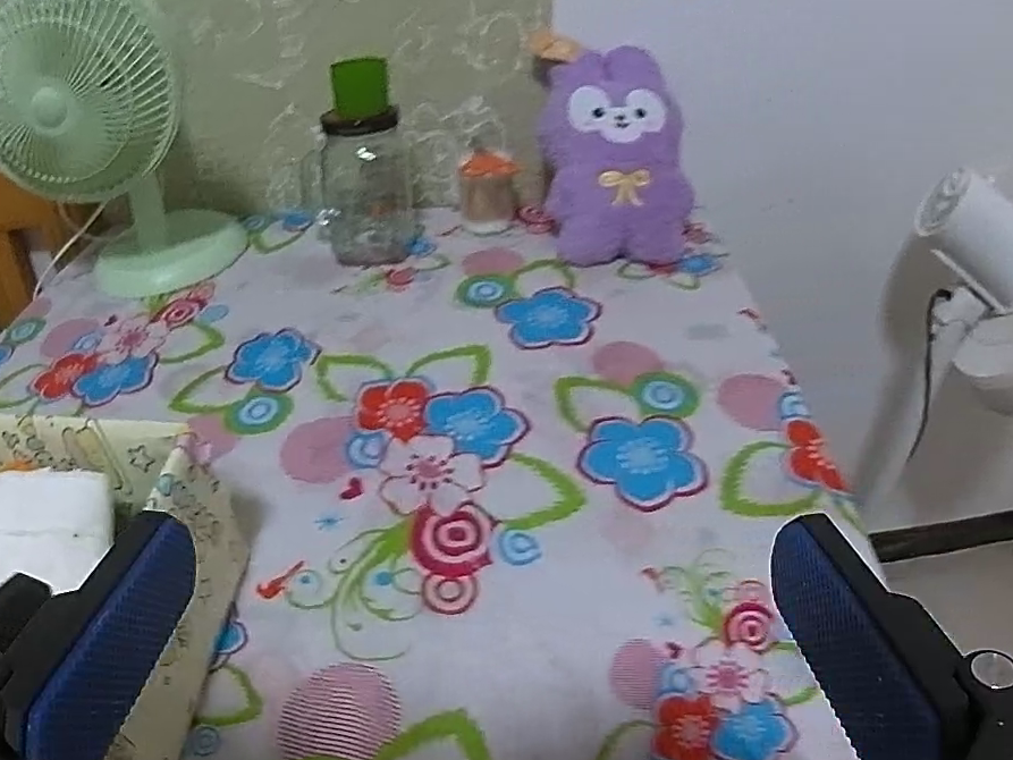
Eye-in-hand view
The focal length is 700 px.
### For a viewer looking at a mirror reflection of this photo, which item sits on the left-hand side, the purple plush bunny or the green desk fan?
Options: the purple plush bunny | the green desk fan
the purple plush bunny

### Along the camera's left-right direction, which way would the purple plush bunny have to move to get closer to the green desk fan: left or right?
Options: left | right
left

